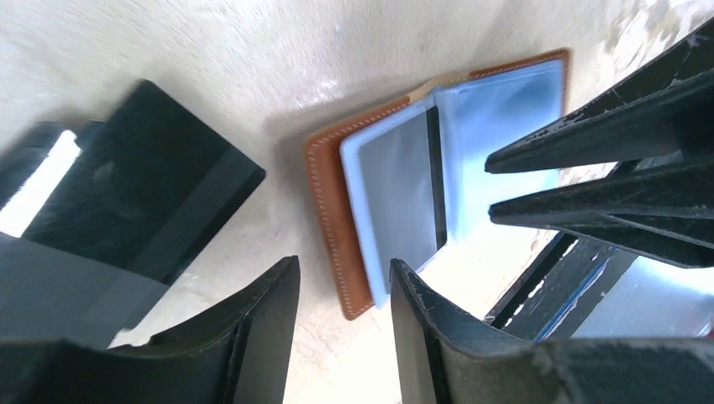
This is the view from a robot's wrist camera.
(1) Less than 10 cm between the lens and the point at (156, 337)? Yes or no?
Solution: yes
(2) What's the as-the-crow-flies distance from the point at (60, 306) to the point at (156, 337) in centimetres? Digits only.
Solution: 9
(3) How far away from the viewer does the point at (319, 66) sit in centimetres? Digits only.
Solution: 15
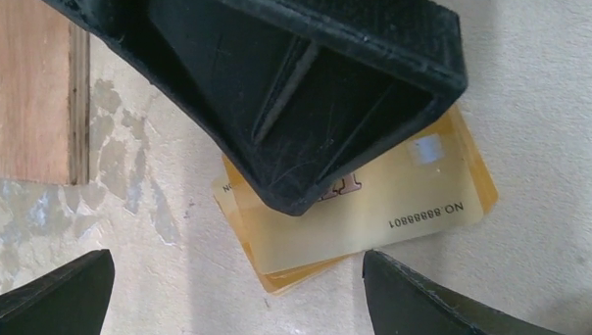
(4) Less than 4.1 cm between the lens and the point at (490, 316)? Yes or no?
Solution: no
(5) What's the as-the-crow-flies distance from the point at (116, 219) to the point at (485, 58) in centimetres? Digits only.
Solution: 18
(6) How far away from the viewer does the point at (513, 62) sit in centimetres? Digits only.
Solution: 15
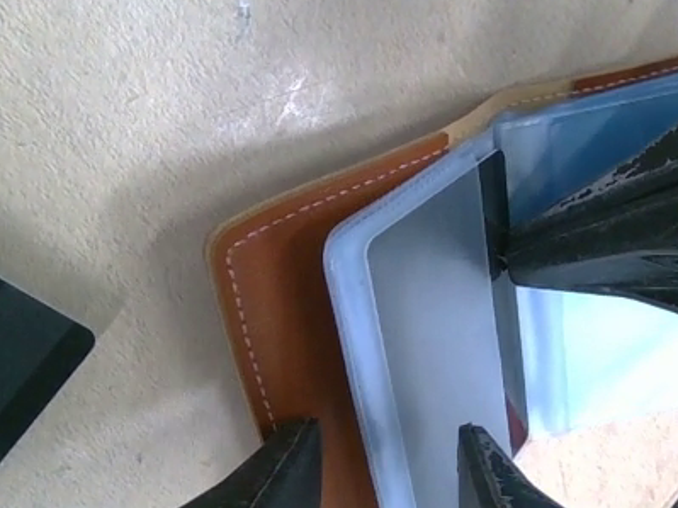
(7) Less than 7.1 cm between the lens and the point at (254, 163)? Yes or no?
Solution: no
(8) What's the as-the-crow-flies distance from the point at (254, 163) to the point at (541, 257) in centimetres? Digits only.
Solution: 6
(9) How far away from the viewer does the point at (322, 191) sit in centimetres? Digits only.
Solution: 14
